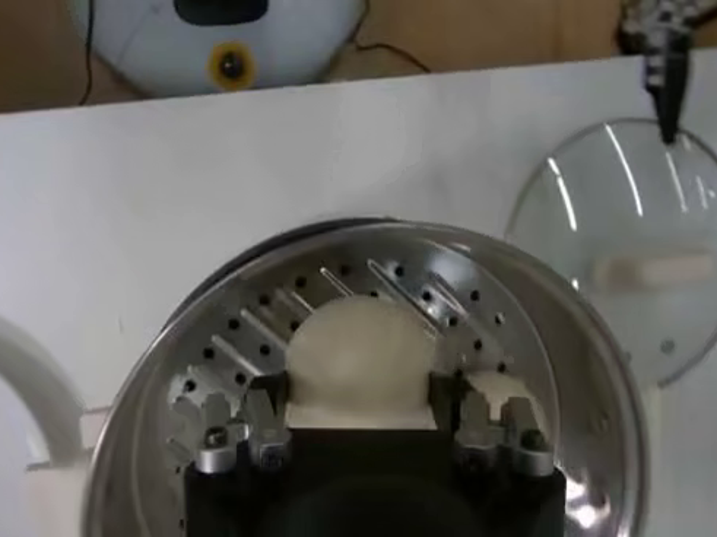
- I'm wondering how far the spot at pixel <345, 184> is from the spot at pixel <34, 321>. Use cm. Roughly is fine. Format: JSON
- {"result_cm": 29}
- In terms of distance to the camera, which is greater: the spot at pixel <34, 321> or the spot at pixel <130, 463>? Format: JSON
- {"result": "spot at pixel <34, 321>"}
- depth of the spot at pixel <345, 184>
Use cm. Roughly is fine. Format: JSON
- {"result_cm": 44}
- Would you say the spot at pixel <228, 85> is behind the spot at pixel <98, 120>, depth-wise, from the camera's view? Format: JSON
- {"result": true}
